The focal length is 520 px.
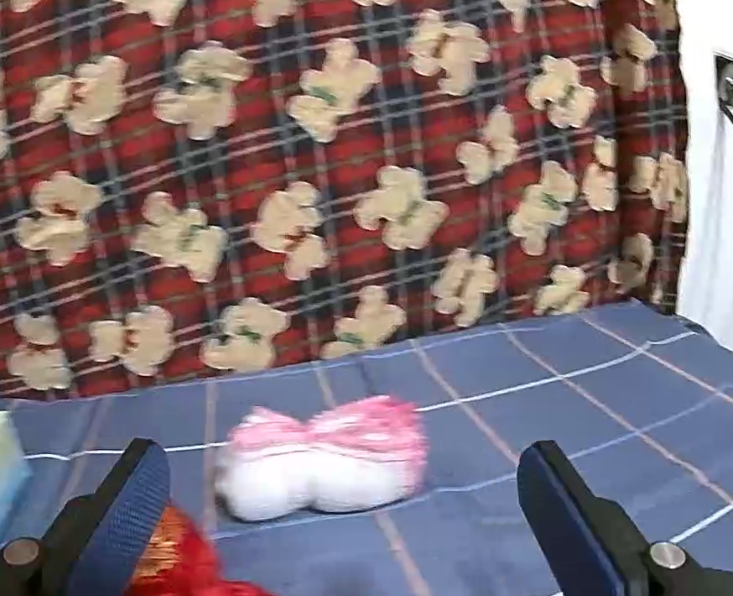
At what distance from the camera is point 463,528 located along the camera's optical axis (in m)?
0.24

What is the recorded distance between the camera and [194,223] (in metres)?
0.39

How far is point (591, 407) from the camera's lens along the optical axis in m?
0.34

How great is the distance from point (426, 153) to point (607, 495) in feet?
0.99

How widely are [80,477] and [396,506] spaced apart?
0.653ft

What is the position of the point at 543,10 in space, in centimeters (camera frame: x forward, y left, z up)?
(42.1, -17.4, 27.6)

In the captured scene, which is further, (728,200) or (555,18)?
(728,200)

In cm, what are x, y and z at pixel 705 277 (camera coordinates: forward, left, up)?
(57.9, -45.2, 2.9)

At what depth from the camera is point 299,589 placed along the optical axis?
204 mm

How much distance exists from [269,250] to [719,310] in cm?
60.7

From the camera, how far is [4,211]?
32.5 centimetres

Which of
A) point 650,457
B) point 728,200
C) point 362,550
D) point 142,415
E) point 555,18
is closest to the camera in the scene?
point 362,550

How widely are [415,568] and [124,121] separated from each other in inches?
13.89

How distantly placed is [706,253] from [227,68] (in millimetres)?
602

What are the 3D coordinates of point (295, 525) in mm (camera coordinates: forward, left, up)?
(247, 36, -118)

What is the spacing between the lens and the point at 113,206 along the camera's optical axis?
35.9 cm

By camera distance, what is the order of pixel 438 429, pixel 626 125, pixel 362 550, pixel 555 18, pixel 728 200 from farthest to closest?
1. pixel 728 200
2. pixel 626 125
3. pixel 555 18
4. pixel 438 429
5. pixel 362 550

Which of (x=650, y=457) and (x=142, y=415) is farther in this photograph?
(x=142, y=415)

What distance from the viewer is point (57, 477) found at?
0.910 feet

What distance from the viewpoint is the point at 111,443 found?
321 mm

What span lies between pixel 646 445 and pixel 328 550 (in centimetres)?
20.6

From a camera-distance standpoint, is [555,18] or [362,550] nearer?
[362,550]

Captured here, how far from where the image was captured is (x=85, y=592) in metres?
0.07
